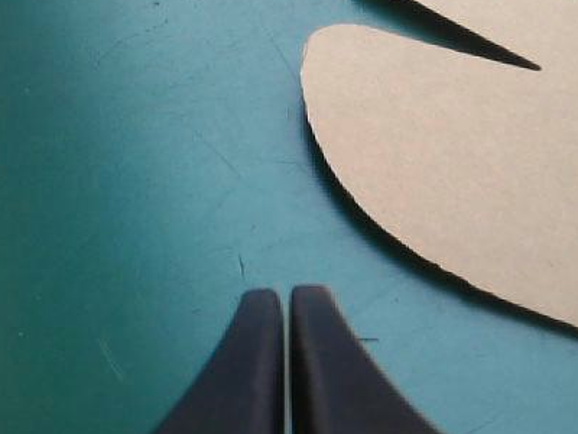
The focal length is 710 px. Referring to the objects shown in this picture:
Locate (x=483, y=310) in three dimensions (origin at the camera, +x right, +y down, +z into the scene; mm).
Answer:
(67, 32, 252)

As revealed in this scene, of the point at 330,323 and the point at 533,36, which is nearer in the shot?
the point at 330,323

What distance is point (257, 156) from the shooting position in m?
0.28

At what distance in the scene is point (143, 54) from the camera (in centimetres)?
29.9

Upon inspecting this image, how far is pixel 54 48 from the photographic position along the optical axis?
0.30 m

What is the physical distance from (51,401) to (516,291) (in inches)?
6.30

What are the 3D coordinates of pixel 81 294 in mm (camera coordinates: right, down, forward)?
(-73, 27, 254)

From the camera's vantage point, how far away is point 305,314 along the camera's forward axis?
0.10 metres

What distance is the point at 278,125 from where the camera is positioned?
0.931 ft

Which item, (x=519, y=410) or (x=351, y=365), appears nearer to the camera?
(x=351, y=365)

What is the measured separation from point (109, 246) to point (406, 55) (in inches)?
5.61

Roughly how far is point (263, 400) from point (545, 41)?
0.26 metres

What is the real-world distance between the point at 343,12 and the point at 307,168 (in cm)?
8.1

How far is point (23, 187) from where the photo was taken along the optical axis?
27.2 centimetres

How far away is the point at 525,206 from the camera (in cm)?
26.6

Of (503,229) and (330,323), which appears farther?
(503,229)

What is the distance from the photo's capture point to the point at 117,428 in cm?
23.5

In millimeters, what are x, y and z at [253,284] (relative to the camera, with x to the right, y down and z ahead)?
(-13, 24, 255)

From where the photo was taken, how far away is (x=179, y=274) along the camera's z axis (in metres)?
0.26

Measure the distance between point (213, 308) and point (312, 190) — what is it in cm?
5.8

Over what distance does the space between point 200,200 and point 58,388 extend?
0.08 meters
